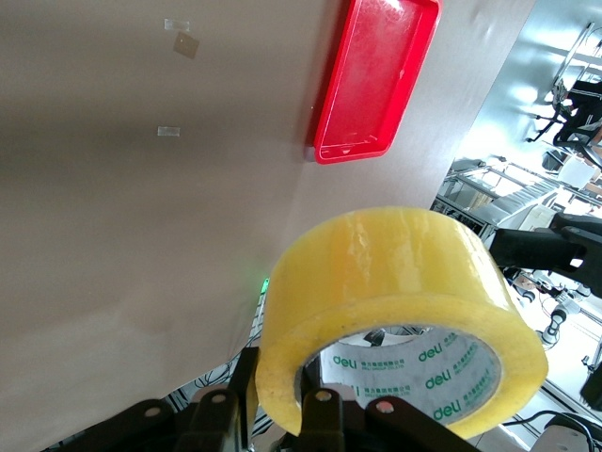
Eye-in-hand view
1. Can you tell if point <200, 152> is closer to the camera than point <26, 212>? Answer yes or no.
No
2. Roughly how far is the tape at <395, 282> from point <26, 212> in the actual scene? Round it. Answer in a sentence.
It's about 48 cm.
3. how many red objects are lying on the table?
There is one red object on the table.
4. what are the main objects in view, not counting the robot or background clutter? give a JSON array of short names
["yellow tape roll", "red tray"]
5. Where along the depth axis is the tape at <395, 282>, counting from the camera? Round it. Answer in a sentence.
I'd estimate 11 cm.
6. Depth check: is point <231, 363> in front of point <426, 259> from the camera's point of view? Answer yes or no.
No
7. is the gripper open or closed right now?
It's closed on the object it's holding, with the jaws on either side of its wall.
